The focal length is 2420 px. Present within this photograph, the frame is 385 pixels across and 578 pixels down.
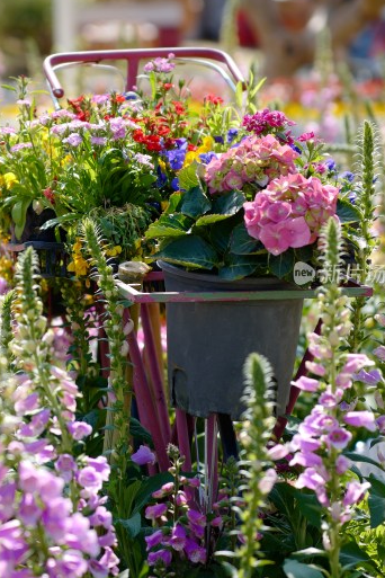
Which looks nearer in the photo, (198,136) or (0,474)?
(0,474)

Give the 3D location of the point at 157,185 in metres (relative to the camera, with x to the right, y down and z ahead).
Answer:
(-0.11, -0.31, 7.33)

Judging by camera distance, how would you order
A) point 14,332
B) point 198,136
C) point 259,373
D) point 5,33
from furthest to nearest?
point 5,33 → point 198,136 → point 14,332 → point 259,373

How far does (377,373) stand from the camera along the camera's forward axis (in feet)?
21.0

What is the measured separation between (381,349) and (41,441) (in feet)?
5.86

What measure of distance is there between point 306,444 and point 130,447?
1393 mm

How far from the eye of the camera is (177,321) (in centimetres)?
656

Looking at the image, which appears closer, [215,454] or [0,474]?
[0,474]

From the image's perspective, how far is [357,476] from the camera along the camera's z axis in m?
6.91

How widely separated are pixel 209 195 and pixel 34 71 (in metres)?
8.39

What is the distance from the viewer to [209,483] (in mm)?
6618

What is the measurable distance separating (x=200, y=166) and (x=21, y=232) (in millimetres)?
827

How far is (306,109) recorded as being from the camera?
1766 centimetres

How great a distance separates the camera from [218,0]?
2078 inches

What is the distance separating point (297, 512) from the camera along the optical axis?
668 centimetres

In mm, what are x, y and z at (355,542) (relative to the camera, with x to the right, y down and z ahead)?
(430, 670, 6396)

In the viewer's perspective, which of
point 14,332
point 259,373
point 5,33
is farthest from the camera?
point 5,33

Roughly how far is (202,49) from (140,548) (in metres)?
2.43

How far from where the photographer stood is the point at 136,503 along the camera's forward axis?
6.80m

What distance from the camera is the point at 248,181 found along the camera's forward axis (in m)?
6.47

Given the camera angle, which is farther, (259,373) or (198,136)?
(198,136)

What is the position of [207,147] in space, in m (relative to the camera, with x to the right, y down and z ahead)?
(0.04, -0.41, 7.03)

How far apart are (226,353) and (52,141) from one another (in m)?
1.47
